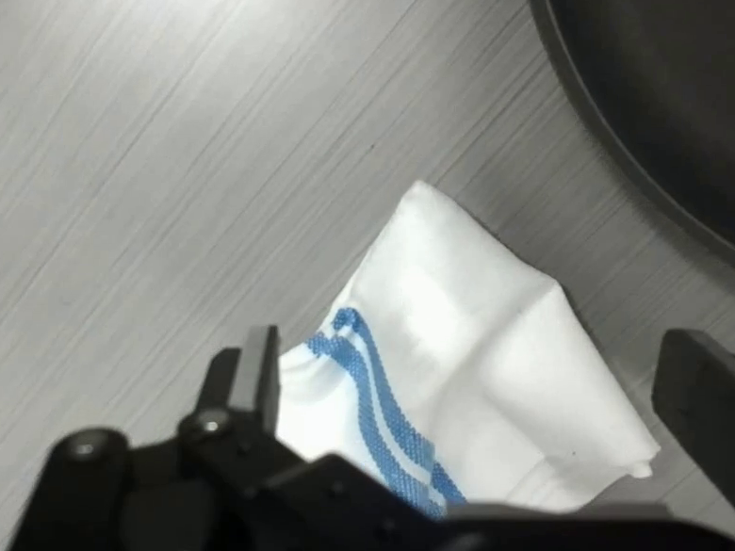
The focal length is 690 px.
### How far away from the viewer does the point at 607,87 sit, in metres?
0.239 metres.

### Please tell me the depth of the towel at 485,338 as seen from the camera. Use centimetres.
27.9 centimetres.

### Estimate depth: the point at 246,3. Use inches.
10.5 inches.

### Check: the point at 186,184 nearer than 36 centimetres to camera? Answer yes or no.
Yes.

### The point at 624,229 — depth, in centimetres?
28.0 centimetres.

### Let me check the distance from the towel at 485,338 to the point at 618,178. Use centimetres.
8.1 centimetres.

